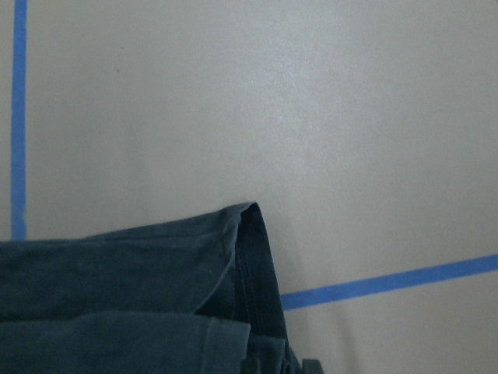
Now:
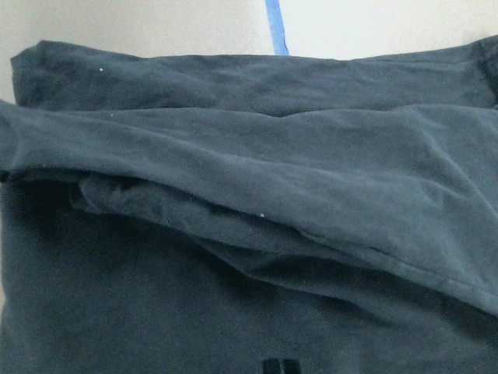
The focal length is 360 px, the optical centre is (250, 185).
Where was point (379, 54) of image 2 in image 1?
[113, 229]
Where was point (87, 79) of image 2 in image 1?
out of view
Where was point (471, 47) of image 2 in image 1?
[214, 217]
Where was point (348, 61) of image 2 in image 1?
[66, 247]
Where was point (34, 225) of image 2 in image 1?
out of view
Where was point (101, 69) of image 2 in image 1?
out of view
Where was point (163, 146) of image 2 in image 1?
out of view
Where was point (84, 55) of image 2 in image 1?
out of view
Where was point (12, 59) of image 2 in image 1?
out of view
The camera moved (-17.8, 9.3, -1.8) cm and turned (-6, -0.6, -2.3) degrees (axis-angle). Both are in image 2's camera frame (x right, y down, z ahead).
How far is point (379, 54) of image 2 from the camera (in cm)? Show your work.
In image 1: (113, 229)
Lens distortion: small
Without the rotation = (113, 229) rotated by (6, 0.6, 2.3) degrees = (117, 186)
Disparity in x = 117 - 379 = -262 px
Pixels from centre = 117 - 250 = -133 px
Depth = (focal length * move right - pixels from centre * move ahead) / disparity = (360 * (-17.8) - (-133) * (-1.8)) / (-262) = (-6408 - 239.4) / (-262) = -6647.4 / (-262) = 25.4 cm
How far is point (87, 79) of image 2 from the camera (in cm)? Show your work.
In image 1: out of view, so can't triangulate
Estimated depth: about 22.2 cm
